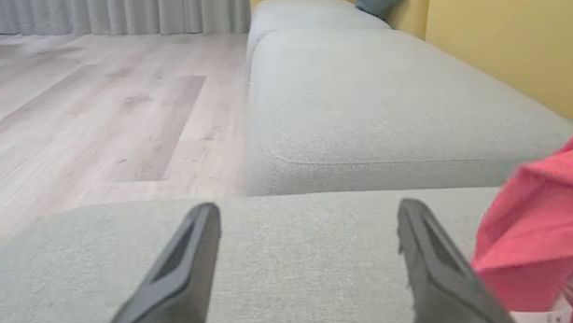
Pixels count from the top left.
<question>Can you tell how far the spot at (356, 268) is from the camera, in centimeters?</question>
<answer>34.2cm.</answer>
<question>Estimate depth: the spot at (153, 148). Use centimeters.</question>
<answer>154.9cm.</answer>
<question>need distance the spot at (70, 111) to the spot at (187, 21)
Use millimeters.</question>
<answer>2019mm.</answer>
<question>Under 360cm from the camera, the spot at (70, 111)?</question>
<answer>Yes.</answer>
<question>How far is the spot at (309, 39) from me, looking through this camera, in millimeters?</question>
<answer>1321mm.</answer>
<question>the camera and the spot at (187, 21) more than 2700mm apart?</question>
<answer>Yes.</answer>
